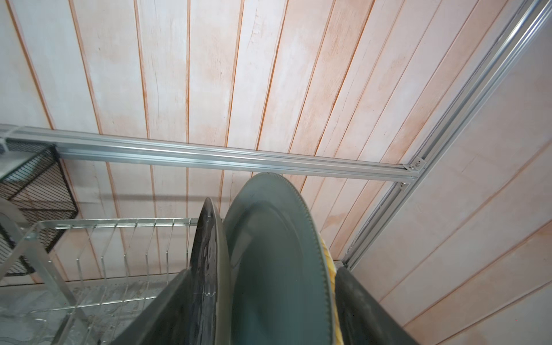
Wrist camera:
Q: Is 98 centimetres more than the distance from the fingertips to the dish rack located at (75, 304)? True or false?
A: True.
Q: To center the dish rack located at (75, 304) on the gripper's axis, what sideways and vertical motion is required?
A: 30.9 centimetres to the left and 24.7 centimetres down.
